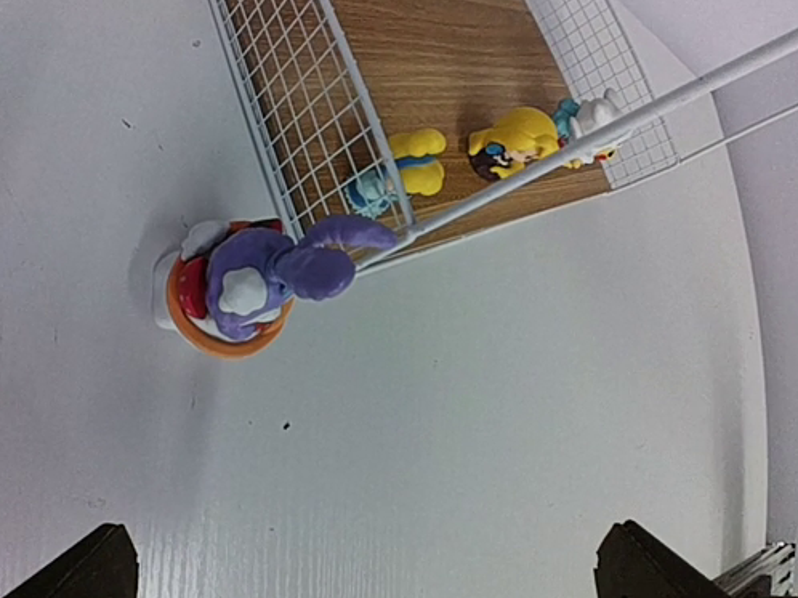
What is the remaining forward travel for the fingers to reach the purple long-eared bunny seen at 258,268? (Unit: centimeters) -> Estimated 8.9 cm.
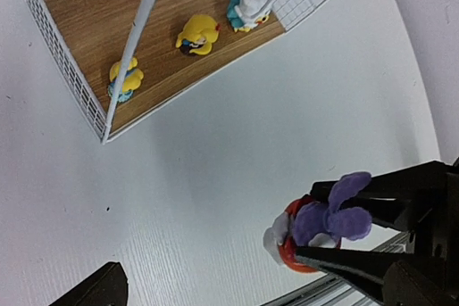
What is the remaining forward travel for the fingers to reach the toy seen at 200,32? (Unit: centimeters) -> Estimated 24.7 cm.
